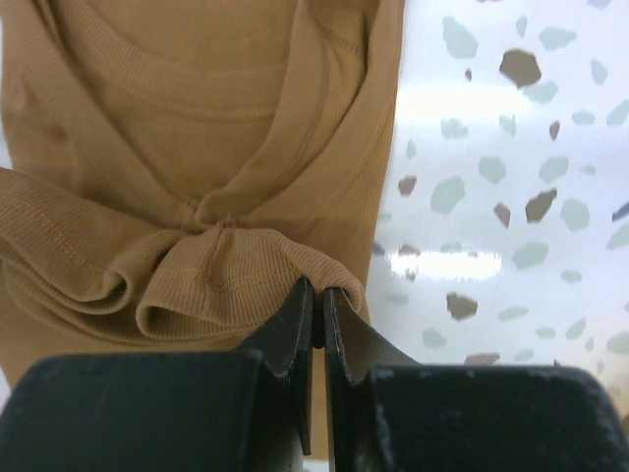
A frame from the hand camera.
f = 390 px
How far does the camera sit from the point at x=407, y=320? Measure in cm. No need to be exact. Write numbers in words.
Answer:
Twenty-two centimetres
From the camera's point of view, is the point at x=442, y=151 more than 30 centimetres away? True or false?
Answer:
False
Estimate the distance between the camera and the point at x=302, y=223. Measure in cm. No need to be exact. Write numbers in words.
Answer:
Twenty centimetres
